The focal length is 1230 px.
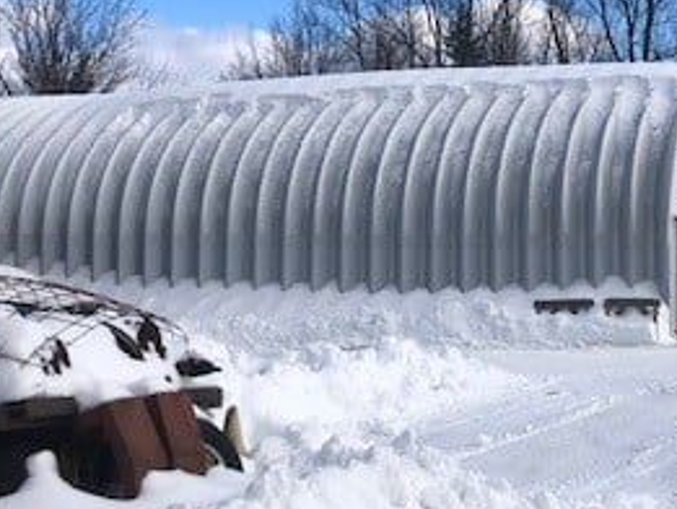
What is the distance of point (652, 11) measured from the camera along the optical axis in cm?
4167

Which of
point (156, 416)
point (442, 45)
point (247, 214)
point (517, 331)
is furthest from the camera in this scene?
point (442, 45)

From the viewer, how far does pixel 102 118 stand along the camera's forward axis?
2730 centimetres

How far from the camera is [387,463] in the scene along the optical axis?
265 inches

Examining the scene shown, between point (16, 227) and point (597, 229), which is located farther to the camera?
point (16, 227)

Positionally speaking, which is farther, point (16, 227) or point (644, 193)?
point (16, 227)

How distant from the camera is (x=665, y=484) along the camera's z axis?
334 inches

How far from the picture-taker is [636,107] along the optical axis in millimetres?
21369

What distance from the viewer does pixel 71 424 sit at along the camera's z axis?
7341 mm

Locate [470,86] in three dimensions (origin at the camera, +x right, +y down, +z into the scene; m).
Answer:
(2.61, -3.30, 24.01)

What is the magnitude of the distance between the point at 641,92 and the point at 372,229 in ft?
18.2

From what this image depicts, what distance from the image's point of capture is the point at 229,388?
372 inches

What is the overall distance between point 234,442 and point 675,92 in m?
14.9

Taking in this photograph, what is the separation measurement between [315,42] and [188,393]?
41703 millimetres

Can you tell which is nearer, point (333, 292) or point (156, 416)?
point (156, 416)

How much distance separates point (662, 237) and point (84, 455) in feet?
46.1

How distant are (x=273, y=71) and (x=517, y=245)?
31.8 meters

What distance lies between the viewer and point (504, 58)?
43095 millimetres

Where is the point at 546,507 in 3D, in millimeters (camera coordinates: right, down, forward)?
(1171, 1420, 6960)

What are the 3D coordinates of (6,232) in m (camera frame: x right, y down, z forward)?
(-6.66, -0.49, 25.91)

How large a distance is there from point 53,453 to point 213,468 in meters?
1.28

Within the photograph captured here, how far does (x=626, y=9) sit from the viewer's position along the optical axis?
42079 millimetres

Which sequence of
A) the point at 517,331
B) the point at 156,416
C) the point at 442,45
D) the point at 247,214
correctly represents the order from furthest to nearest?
the point at 442,45 → the point at 247,214 → the point at 517,331 → the point at 156,416
